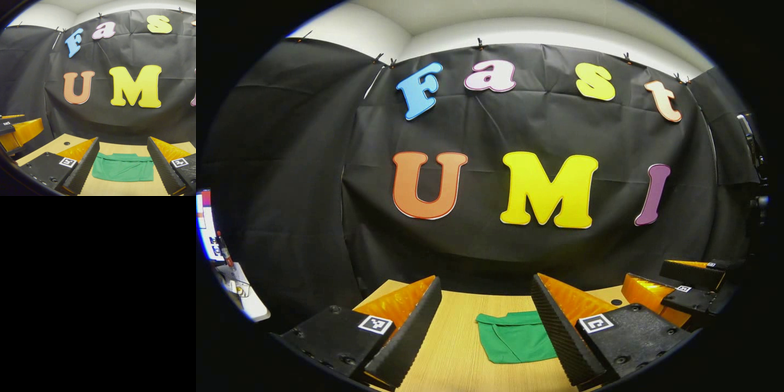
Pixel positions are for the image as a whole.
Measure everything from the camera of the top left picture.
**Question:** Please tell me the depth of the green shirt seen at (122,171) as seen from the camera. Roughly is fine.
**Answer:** ~35 centimeters

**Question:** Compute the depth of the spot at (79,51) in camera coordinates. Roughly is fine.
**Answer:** ~77 centimeters

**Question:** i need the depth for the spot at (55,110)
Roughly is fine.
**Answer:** ~92 centimeters

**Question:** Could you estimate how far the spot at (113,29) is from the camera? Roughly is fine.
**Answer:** ~61 centimeters

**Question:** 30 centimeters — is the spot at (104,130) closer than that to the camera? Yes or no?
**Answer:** No

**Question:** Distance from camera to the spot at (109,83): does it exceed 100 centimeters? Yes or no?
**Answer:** No

